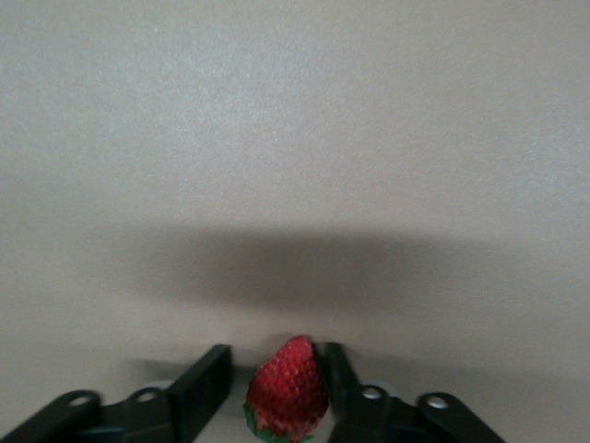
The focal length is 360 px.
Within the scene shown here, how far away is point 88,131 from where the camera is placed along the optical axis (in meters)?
0.136

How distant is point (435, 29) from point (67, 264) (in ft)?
0.563

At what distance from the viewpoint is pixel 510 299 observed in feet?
0.492

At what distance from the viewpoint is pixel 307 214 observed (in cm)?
14.3

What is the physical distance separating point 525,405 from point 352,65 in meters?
0.163

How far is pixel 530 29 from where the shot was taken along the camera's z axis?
13.8cm

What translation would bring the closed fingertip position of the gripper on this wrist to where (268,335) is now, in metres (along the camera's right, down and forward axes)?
(-0.002, -0.017, -0.016)

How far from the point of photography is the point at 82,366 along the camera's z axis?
0.147 meters

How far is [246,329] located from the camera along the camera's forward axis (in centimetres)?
14.8

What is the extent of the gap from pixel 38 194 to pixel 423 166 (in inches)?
5.99

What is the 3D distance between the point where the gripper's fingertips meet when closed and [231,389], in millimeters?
23

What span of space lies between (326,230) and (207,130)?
0.061m

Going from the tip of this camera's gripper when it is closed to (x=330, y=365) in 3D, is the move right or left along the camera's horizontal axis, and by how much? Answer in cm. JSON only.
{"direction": "right", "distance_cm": 2.3}

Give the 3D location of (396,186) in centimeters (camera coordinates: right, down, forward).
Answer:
(4.0, -1.5, 14.3)

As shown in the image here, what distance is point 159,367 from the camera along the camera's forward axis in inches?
5.83

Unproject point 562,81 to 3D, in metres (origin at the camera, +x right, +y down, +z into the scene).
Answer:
(0.105, -0.057, 0.141)

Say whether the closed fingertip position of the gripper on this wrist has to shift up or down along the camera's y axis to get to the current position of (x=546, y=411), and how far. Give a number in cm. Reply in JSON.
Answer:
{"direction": "down", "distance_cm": 2.0}

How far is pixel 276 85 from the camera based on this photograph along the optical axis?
137 mm

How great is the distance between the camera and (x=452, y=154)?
142 millimetres

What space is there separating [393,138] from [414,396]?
0.109 m

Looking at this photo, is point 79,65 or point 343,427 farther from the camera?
point 79,65

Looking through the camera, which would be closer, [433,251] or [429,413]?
[429,413]

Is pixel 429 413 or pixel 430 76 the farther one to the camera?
pixel 430 76

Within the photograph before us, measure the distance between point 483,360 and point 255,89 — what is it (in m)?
0.147

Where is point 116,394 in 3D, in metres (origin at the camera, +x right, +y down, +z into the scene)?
(-0.076, 0.071, 0.149)
